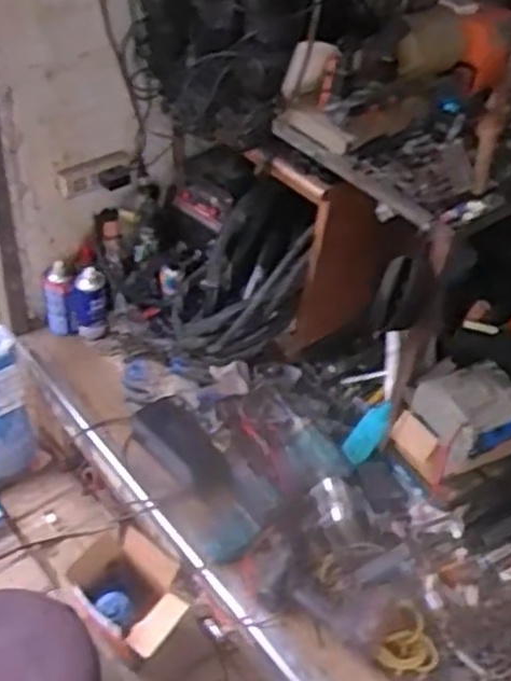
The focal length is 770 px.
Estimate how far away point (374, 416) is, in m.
1.359
